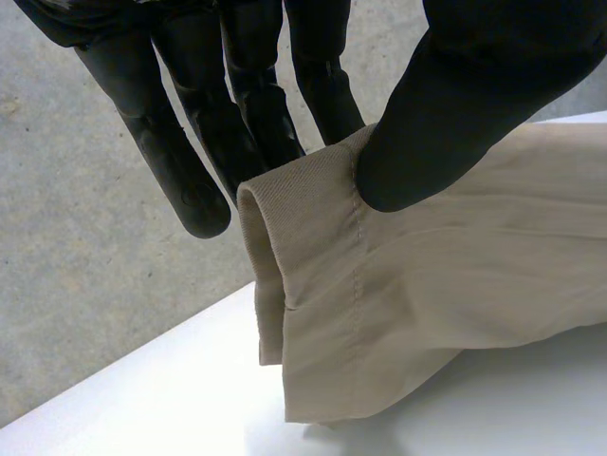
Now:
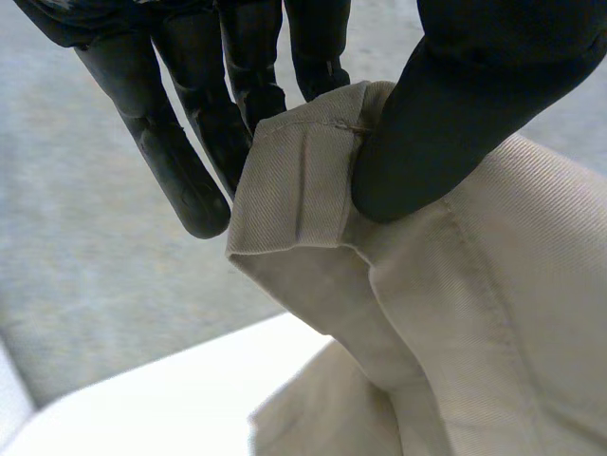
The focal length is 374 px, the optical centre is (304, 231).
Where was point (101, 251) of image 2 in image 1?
[3, 278]
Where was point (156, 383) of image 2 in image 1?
[86, 399]
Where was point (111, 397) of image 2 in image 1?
[40, 424]
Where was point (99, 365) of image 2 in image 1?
[24, 395]
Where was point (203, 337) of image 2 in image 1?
[133, 344]
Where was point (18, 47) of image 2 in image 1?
out of view
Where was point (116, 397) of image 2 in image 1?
[45, 423]
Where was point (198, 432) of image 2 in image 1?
[126, 434]
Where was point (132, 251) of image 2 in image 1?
[38, 272]
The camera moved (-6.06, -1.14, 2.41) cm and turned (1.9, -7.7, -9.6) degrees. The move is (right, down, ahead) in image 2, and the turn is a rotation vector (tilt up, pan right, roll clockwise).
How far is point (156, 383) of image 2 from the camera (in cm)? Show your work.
Match in image 1: (86, 399)
Lens distortion: small
Corrected for the turn = (86, 399) rotated by (-1.9, 7.7, 9.6) degrees = (122, 369)
Shift in x = 122 - 156 = -34 px
Pixels from centre = 122 - 304 = -182 px
Depth = (focal length * move right - pixels from centre * move ahead) / shift = (374 * (-6.06) - (-182) * 2.41) / (-34) = (-2266.44 - (-438.62)) / (-34) = -1827.82 / (-34) = 53.8 cm
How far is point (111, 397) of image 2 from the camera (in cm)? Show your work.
Match in image 1: (40, 424)
Lens distortion: small
Corrected for the turn = (40, 424) rotated by (-1.9, 7.7, 9.6) degrees = (79, 383)
Shift in x = 79 - 111 = -32 px
Pixels from centre = 79 - 304 = -225 px
Depth = (focal length * move right - pixels from centre * move ahead) / shift = (374 * (-6.06) - (-225) * 2.41) / (-32) = (-2266.44 - (-542.25)) / (-32) = -1724.19 / (-32) = 53.9 cm
